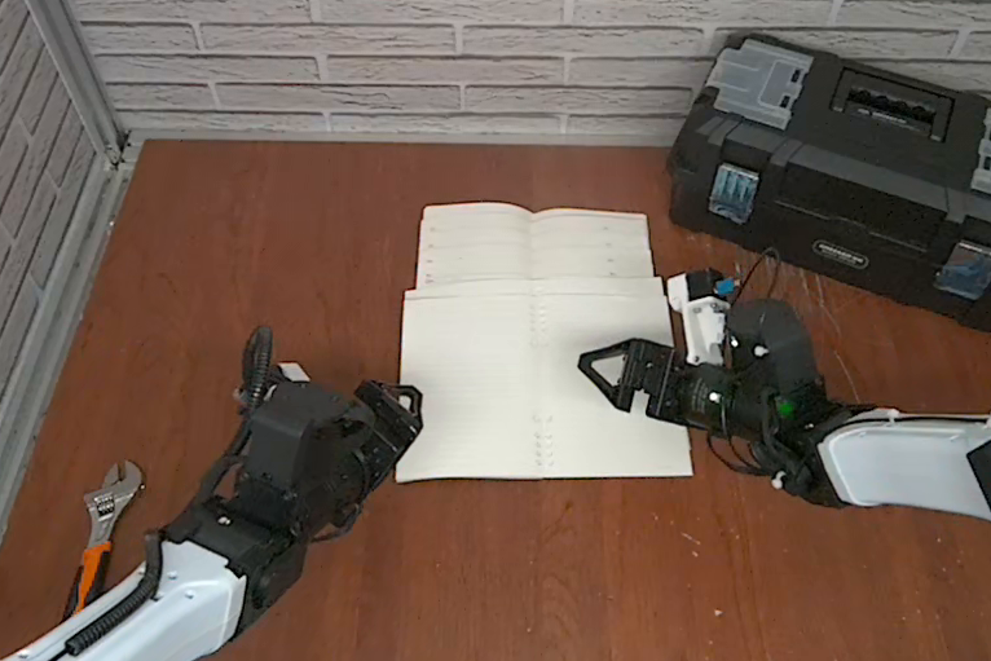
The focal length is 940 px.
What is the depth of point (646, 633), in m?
0.852
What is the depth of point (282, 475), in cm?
66.0
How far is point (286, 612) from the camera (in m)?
0.853
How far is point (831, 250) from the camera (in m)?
1.049
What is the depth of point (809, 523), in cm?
91.2
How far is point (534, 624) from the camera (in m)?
0.848
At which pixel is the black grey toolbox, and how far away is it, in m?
(936, 201), 0.957 m
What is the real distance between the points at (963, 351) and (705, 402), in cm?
40.2
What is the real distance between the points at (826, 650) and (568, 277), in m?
0.455
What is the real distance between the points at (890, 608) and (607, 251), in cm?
46.7
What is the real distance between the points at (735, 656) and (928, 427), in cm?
33.5
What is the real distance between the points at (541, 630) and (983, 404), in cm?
52.5
